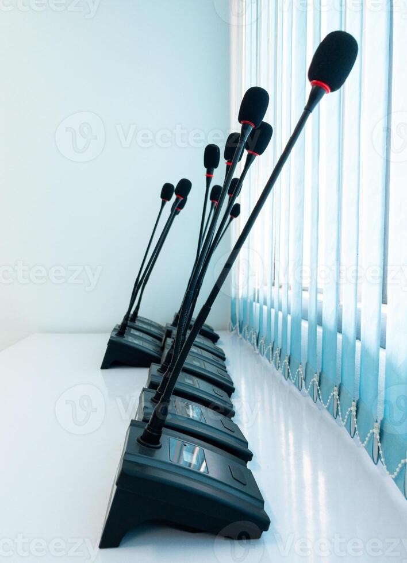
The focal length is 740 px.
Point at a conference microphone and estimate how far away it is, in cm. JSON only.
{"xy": [322, 83], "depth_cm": 59.1}
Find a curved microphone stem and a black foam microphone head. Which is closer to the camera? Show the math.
Curved microphone stem: at (204, 311), depth: about 68.0 cm
Black foam microphone head: at (333, 60), depth: about 58.8 cm
Compare the depths: 58.8 < 68.0
Closer: black foam microphone head
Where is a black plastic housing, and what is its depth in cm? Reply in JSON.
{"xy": [182, 490], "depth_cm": 62.2}
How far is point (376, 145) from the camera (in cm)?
82.1
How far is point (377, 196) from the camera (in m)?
0.82
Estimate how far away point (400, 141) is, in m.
0.77
